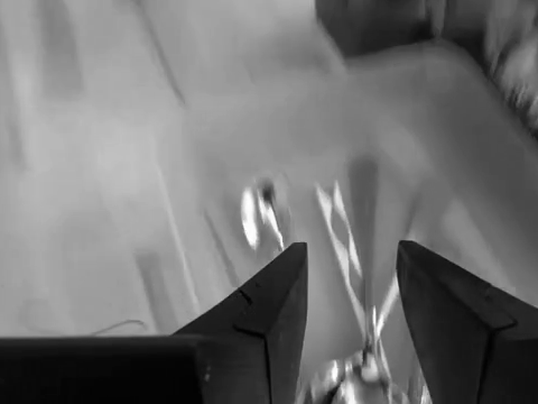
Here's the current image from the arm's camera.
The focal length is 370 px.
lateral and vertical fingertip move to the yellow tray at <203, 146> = left: 0.080 m, up: 0.012 m
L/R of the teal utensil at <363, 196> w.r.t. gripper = right
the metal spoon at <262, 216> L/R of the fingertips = left
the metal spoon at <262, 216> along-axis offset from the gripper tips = 0.106 m
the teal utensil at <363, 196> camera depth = 0.245 m
